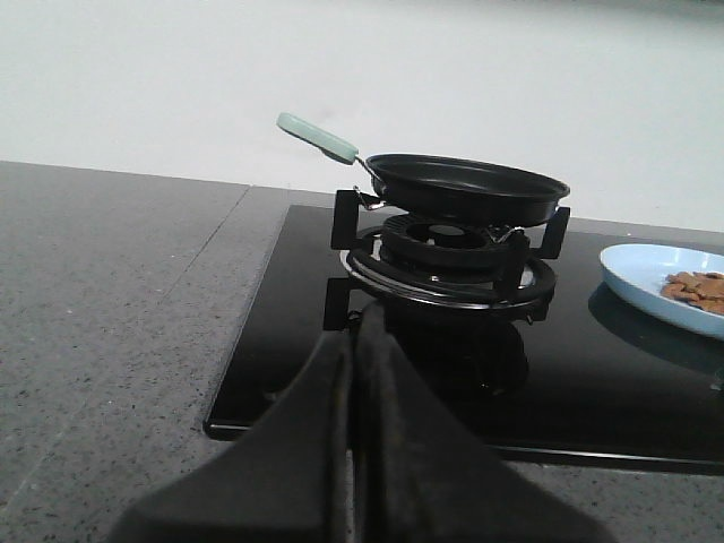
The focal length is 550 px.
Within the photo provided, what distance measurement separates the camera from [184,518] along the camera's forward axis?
54 millimetres

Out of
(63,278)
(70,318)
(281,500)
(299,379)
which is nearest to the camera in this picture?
(281,500)

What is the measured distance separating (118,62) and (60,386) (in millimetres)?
512

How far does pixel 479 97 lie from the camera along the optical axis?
2.300 ft

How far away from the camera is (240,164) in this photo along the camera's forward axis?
72.2cm

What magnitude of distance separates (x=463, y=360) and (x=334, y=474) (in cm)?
27.5

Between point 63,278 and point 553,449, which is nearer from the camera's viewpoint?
point 553,449

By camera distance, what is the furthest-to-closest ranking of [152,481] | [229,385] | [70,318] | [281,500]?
[70,318]
[229,385]
[152,481]
[281,500]

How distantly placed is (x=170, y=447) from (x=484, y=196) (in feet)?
0.814

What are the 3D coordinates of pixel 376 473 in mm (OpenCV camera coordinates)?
(2, 33, 82)

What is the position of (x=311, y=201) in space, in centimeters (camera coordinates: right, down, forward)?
(-6.3, -5.4, 68.1)

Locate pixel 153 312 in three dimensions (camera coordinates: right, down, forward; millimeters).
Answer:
(-136, 43, 361)

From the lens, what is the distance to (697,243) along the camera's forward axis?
2.259 feet

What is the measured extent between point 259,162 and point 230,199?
91 mm

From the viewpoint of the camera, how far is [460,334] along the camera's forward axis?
14.47 inches

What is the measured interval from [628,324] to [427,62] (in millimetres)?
409

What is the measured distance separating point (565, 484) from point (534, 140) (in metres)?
0.551

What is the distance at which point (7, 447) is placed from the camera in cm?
23.2

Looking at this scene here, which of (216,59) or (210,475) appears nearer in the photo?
(210,475)

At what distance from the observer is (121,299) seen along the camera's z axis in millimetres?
374

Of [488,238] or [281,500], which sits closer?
[281,500]

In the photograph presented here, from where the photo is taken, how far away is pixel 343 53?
677 millimetres

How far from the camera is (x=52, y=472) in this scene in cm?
22.2
